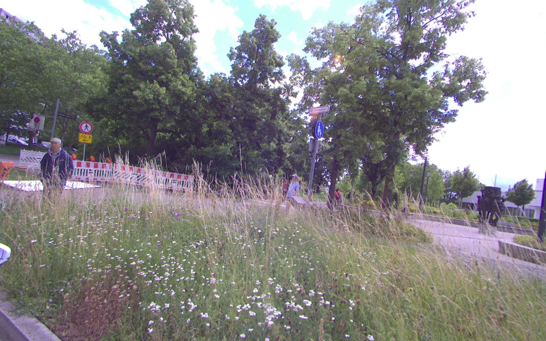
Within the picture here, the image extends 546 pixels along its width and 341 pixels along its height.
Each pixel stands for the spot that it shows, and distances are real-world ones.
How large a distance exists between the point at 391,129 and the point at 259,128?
1153 cm

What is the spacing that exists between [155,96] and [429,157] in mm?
23028

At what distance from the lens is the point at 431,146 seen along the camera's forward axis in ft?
42.1

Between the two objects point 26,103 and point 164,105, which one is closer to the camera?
point 164,105

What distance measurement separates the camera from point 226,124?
55.6 feet

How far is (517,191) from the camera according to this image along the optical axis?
31.5 meters

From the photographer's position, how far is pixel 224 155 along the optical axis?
1656 cm

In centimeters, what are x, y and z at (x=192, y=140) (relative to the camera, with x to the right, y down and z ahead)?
(-592, -260, 2039)

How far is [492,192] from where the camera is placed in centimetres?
2037

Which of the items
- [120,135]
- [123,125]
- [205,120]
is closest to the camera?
[205,120]

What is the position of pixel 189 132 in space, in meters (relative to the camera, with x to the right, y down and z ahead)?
(-5.21, -2.72, 17.22)

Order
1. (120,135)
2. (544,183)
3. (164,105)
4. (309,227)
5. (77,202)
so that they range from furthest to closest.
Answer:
(120,135)
(164,105)
(544,183)
(309,227)
(77,202)

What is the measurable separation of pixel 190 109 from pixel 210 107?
5.05 feet

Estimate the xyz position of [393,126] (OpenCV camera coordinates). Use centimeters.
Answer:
(490, -204, 1149)

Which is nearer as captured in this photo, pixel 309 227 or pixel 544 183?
pixel 309 227

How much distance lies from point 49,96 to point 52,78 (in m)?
2.13

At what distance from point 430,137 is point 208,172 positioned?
491 inches

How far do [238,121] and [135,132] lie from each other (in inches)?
271

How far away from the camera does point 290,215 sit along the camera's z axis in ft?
18.2

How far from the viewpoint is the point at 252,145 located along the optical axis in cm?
1793

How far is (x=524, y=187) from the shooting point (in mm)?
30922

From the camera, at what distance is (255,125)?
61.7 ft
